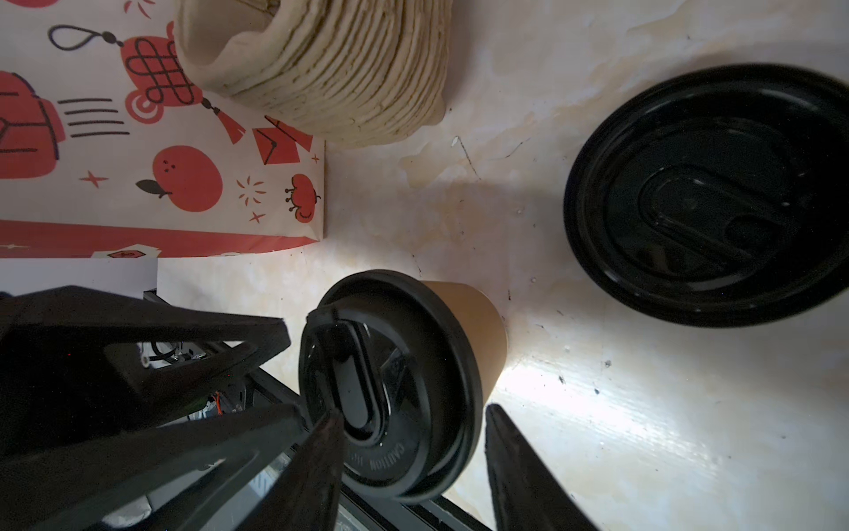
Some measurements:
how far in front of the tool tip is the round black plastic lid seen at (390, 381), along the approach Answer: That'd be 1.5 cm.
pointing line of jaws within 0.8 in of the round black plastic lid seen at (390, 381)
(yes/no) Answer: yes
